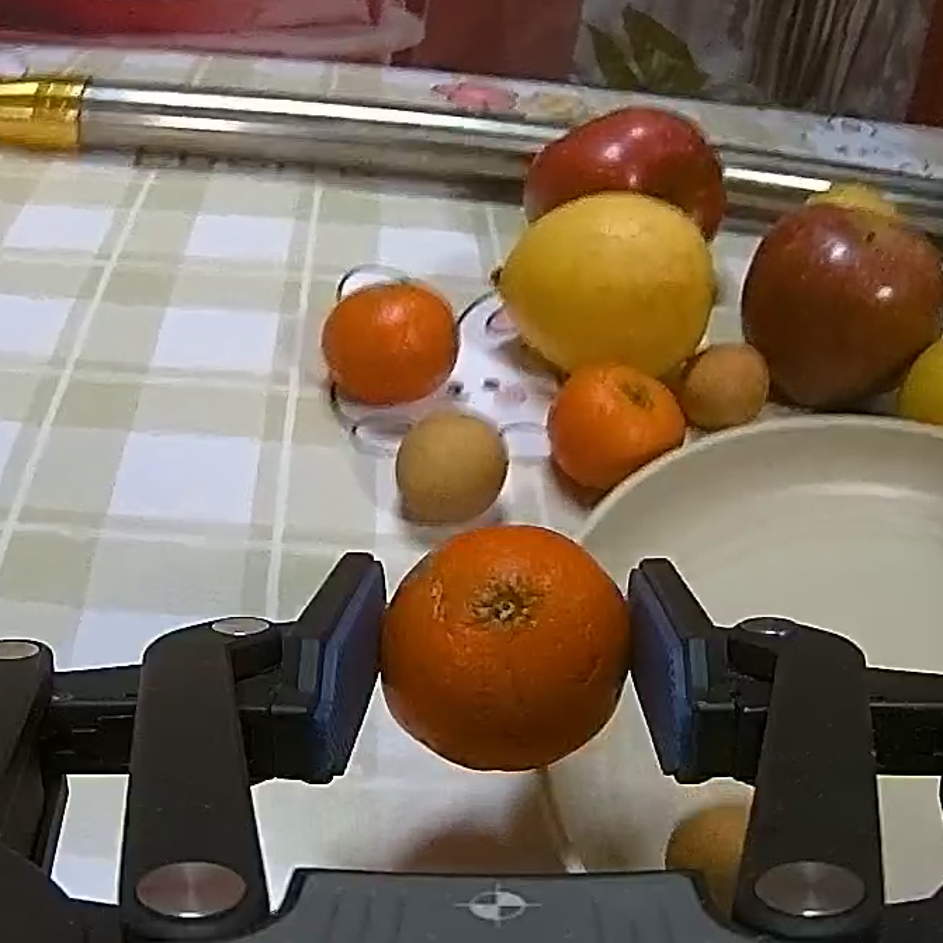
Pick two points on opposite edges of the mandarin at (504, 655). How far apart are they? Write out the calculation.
Actual span ≈ 3.2 cm
Endpoints: (504, 524), (504, 770)
Span in the image = 770 - 524 = 246 px
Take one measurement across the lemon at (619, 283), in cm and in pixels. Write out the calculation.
Actual span ≈ 6.1 cm
Endpoints: (499, 275), (714, 290)
Span in the image = sqrt((714 - 499)^2 + (290 - 275)^2) = 216 px
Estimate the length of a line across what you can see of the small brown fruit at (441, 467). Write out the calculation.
Actual span ≈ 2.6 cm
Endpoints: (395, 467), (508, 467)
Span in the image = 508 - 395 = 113 px
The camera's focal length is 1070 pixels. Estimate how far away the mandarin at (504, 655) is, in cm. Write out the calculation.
Distance from the camera = focal length * actual span / span in the image = 1070 * 3.2 / 246 = 13.9 cm
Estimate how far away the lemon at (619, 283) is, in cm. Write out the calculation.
Distance from the camera = focal length * actual span / span in the image = 1070 * 6.1 / 216 = 30.2 cm
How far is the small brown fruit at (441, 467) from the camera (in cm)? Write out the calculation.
Distance from the camera = focal length * actual span / span in the image = 1070 * 2.6 / 113 = 24.6 cm
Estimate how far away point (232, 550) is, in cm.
23.4
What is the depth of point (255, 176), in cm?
39.4
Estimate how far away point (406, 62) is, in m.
0.716
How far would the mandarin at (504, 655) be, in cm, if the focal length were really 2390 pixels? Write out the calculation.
Distance from the camera = focal length * actual span / span in the image = 2390 * 3.2 / 246 = 31.1 cm
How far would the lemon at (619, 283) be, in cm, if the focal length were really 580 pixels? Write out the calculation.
Distance from the camera = focal length * actual span / span in the image = 580 * 6.1 / 216 = 16.4 cm
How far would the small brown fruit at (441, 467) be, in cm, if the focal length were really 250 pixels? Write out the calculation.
Distance from the camera = focal length * actual span / span in the image = 250 * 2.6 / 113 = 5.8 cm
